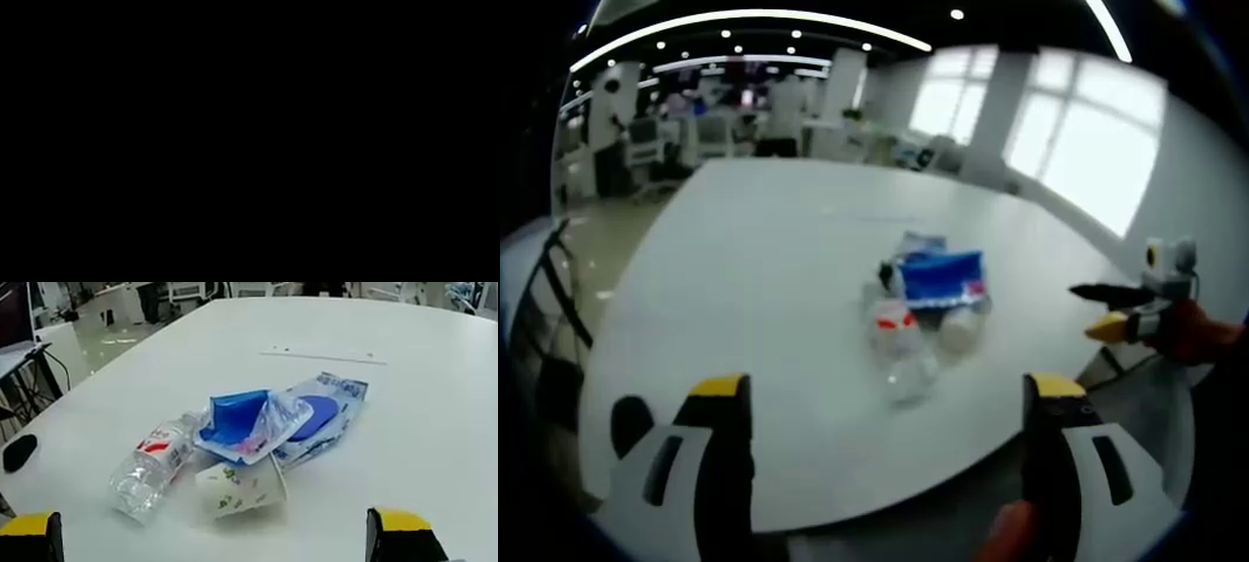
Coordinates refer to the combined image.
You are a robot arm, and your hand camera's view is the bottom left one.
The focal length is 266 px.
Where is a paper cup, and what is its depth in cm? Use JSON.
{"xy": [239, 486], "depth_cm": 24.0}
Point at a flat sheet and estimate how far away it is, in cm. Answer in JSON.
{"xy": [321, 353], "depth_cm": 54.6}
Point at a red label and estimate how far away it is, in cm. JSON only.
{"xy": [158, 446], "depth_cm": 30.8}
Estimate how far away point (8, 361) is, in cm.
60.2
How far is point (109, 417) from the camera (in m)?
0.490
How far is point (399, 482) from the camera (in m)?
0.243
